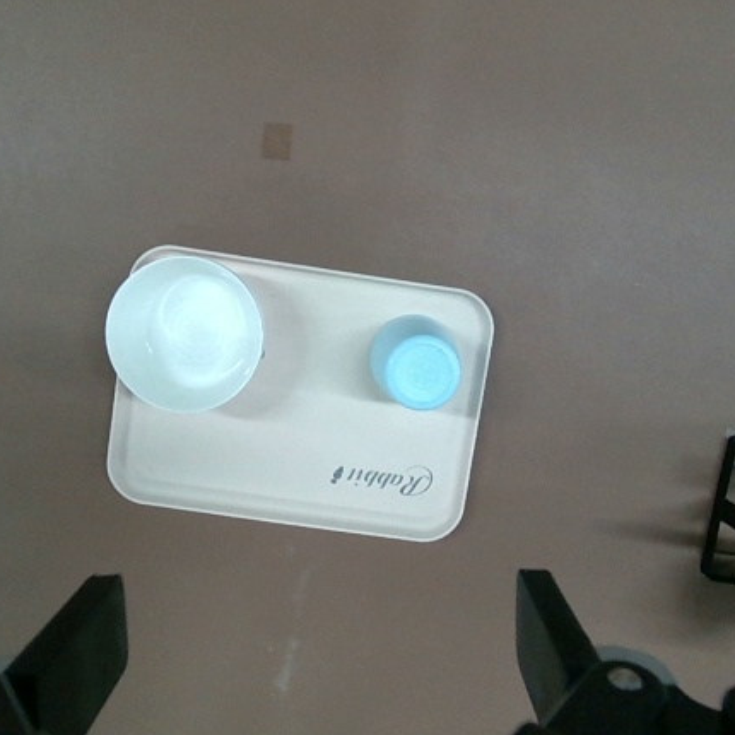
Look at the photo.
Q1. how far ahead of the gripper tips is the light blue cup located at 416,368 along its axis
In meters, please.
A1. 0.319

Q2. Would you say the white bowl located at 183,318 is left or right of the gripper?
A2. left

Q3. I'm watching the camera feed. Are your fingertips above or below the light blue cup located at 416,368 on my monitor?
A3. Below.

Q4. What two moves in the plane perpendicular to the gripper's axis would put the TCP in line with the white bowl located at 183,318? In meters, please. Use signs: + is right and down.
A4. [-0.140, -0.041]

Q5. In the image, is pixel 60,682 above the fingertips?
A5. No.

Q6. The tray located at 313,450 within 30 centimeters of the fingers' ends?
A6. No.

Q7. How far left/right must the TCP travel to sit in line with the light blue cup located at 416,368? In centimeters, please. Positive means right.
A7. +4.6

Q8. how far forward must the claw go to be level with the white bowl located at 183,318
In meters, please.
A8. 0.384

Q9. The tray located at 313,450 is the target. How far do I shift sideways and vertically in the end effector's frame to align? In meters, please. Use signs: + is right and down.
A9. [-0.035, +0.073]

